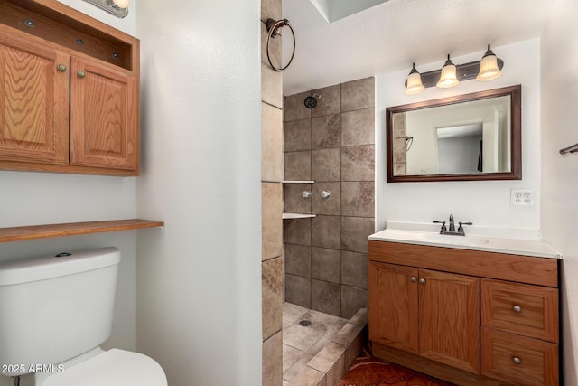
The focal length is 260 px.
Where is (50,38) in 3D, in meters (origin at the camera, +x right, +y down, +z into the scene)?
(-1.06, -0.69, 1.17)

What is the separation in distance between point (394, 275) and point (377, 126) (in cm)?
121

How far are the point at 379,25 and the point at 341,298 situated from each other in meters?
2.10

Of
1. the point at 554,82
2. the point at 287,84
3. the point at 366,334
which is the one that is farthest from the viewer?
the point at 287,84

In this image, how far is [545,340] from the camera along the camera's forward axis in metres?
1.32

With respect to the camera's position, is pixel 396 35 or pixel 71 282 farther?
pixel 396 35

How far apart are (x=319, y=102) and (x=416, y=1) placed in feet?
3.94

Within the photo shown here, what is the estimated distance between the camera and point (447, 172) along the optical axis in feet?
6.32

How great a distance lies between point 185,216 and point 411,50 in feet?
5.97

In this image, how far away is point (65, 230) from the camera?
1.01 m

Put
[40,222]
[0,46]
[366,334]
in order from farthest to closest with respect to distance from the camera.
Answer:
[366,334], [40,222], [0,46]

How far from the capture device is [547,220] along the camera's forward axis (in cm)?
151

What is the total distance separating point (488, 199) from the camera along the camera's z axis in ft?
5.94

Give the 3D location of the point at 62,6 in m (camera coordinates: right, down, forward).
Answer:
(-0.93, -0.76, 1.08)

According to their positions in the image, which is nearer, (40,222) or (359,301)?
(40,222)

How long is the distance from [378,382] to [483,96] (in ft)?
6.54

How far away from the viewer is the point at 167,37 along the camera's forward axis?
1249mm

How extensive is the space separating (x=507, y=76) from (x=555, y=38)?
1.27 feet

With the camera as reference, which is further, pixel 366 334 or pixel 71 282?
pixel 366 334

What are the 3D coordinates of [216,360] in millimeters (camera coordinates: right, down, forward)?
(-296, 680, 1067)

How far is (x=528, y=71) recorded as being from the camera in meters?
1.69

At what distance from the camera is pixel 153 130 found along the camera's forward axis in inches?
52.5

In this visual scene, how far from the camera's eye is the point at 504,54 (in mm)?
1753
